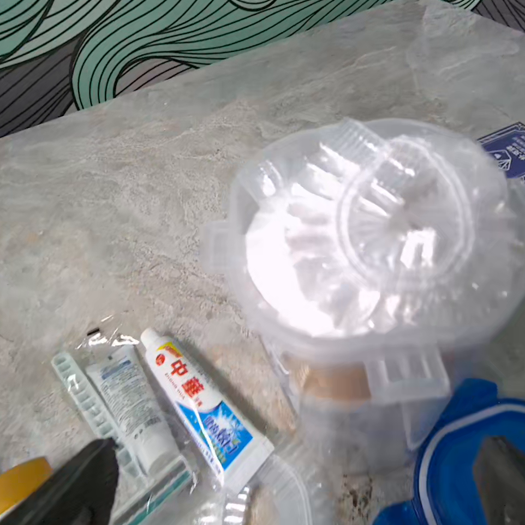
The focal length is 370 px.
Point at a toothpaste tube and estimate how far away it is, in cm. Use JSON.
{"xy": [234, 448], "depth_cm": 18.7}
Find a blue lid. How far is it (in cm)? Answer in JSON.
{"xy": [441, 523], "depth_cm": 15.8}
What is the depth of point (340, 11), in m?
0.58
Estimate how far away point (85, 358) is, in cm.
23.6
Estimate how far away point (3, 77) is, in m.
0.44
